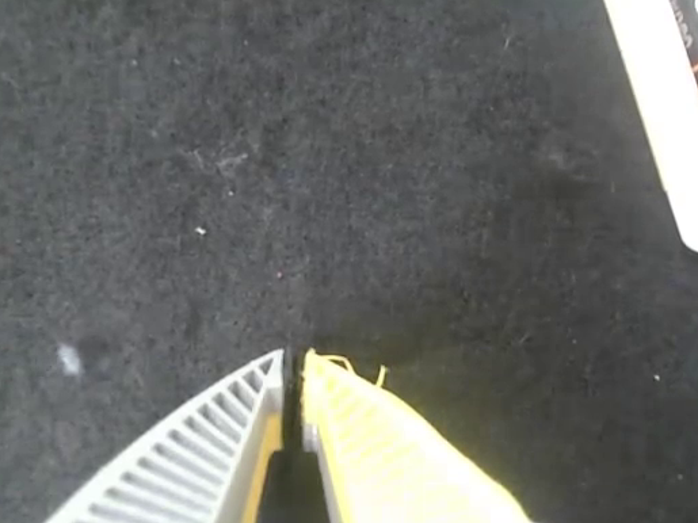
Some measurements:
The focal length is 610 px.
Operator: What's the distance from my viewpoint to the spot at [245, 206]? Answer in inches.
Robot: 5.7
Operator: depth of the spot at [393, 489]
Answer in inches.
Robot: 3.6
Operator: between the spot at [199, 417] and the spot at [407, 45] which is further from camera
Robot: spot at [407, 45]
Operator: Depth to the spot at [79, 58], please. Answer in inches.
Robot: 5.7
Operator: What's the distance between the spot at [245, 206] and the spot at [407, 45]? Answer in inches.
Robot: 2.2
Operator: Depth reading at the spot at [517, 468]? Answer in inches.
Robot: 5.7
